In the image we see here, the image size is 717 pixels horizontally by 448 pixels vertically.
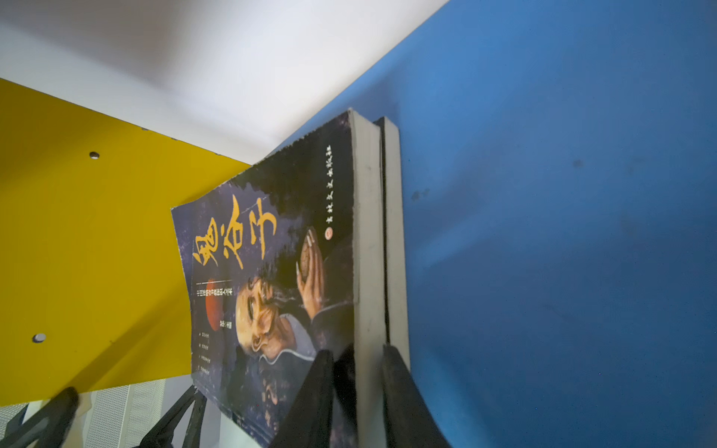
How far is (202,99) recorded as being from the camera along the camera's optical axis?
0.257 metres

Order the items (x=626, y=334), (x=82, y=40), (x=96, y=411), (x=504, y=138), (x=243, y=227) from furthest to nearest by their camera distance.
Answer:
(x=96, y=411) → (x=82, y=40) → (x=243, y=227) → (x=504, y=138) → (x=626, y=334)

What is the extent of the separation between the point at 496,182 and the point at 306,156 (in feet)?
0.272

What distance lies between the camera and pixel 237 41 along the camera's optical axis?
208mm

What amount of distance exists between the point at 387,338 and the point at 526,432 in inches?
1.95

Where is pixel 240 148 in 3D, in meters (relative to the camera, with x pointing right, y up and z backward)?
(-0.146, 0.084, -0.325)

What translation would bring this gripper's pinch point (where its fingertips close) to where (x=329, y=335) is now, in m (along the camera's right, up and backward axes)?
(-0.008, 0.006, -0.006)

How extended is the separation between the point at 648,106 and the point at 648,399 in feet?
0.235

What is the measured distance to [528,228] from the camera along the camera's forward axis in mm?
86

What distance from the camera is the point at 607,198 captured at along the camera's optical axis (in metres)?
0.073

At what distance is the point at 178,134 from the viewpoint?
29.4 centimetres

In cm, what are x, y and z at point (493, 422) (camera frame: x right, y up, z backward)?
(4.7, -6.4, -8.4)

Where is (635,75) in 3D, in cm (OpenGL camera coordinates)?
(8.1, 3.8, -7.2)

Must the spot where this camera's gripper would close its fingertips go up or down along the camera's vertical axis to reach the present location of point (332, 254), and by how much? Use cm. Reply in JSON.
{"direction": "up", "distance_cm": 3.6}

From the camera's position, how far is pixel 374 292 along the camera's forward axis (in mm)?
99

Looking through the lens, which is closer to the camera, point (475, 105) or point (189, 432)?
point (475, 105)

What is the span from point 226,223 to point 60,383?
0.148 metres

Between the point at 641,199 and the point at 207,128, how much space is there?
346 millimetres

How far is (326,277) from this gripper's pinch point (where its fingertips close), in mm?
31

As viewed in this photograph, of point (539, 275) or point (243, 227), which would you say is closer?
point (539, 275)

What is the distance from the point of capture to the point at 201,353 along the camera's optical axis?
0.669 ft

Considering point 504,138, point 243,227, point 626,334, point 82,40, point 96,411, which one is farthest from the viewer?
point 96,411

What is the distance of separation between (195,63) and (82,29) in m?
0.074

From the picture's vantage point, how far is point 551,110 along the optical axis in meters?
0.085

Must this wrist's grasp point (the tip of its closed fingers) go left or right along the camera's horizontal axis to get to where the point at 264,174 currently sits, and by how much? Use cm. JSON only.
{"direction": "left", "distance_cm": 5.1}

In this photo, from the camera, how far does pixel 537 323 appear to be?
8.0 centimetres

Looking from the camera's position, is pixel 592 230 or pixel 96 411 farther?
pixel 96 411
